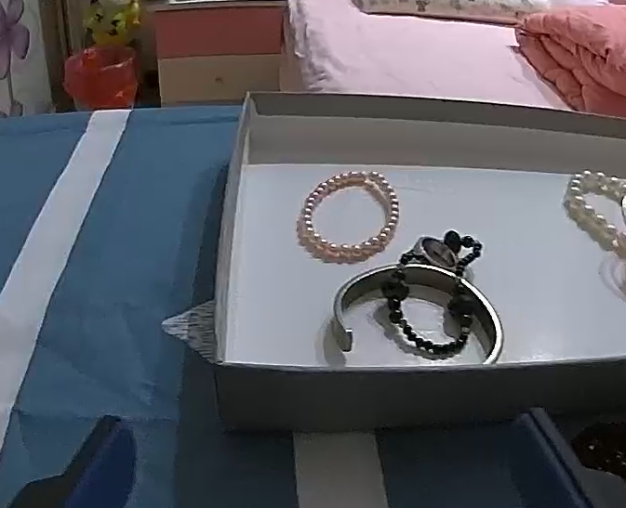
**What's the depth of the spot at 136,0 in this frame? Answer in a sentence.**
The camera sees the spot at 136,0 at a depth of 1.796 m.

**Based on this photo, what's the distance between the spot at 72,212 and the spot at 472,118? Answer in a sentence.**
Taking depth into account, the spot at 72,212 and the spot at 472,118 are 0.236 m apart.

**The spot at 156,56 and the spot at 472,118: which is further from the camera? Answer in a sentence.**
Measured from the camera, the farther of the spot at 156,56 and the spot at 472,118 is the spot at 156,56.

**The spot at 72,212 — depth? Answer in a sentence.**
Looking through the camera, the spot at 72,212 is about 0.281 m away.

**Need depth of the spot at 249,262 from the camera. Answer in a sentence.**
The spot at 249,262 lies at roughly 0.252 m from the camera.

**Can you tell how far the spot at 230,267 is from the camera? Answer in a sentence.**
The camera's distance to the spot at 230,267 comes out to 0.213 m.

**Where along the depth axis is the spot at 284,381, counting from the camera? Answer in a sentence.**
Along the camera's viewing axis, the spot at 284,381 is 0.166 m out.

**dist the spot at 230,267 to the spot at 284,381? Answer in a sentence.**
distance from the spot at 230,267 to the spot at 284,381 is roughly 0.062 m

